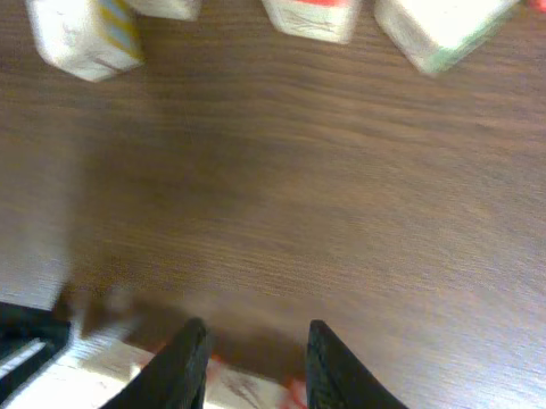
Estimate depth: the spot at pixel [198, 278]. 176 mm
How much distance separates the camera from the spot at pixel [280, 72]? 168 mm
Give the depth of the spot at pixel [350, 253] relative to the camera. 161 mm
depth of the spot at pixel [243, 211] 171 mm
distance from the spot at pixel [437, 174] to the spot at pixel [350, 253]? 48 mm
The spot at pixel [437, 174]: more than 380 mm from the lens or not? Answer yes or no. no
Checking: how far is the spot at pixel [516, 58] from my camera right now? 149 mm
